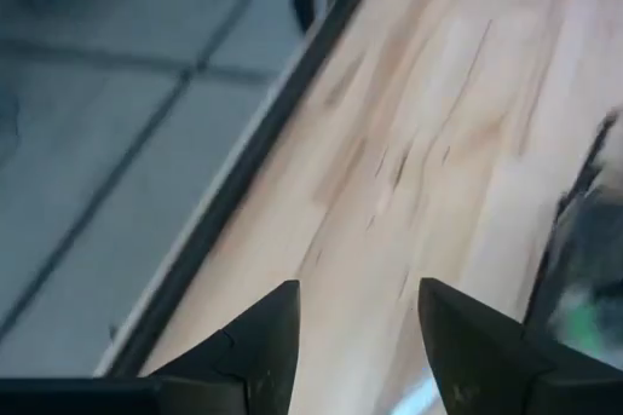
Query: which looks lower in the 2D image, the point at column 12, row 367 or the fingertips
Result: The point at column 12, row 367 is lower in the 2D image.
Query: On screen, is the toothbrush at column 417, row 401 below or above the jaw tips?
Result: The toothbrush at column 417, row 401 appears below the jaw tips in the 2D image.
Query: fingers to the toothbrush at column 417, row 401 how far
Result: Something like 20.3 centimeters.
